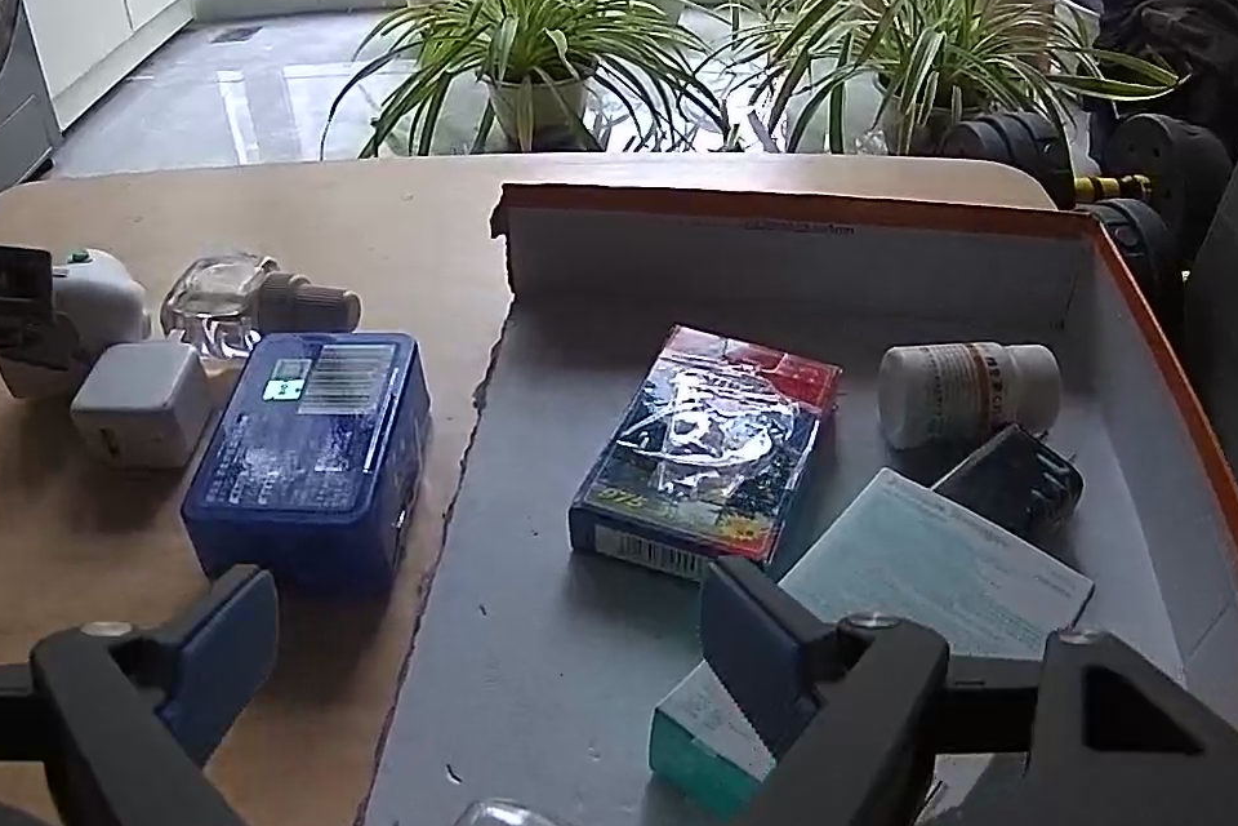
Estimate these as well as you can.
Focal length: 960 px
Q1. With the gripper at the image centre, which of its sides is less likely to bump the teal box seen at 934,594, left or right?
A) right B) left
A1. B) left

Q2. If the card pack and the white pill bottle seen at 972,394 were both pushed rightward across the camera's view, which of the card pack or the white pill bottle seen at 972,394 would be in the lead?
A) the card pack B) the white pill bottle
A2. B) the white pill bottle

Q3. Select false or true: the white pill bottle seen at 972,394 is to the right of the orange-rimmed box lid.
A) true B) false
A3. B) false

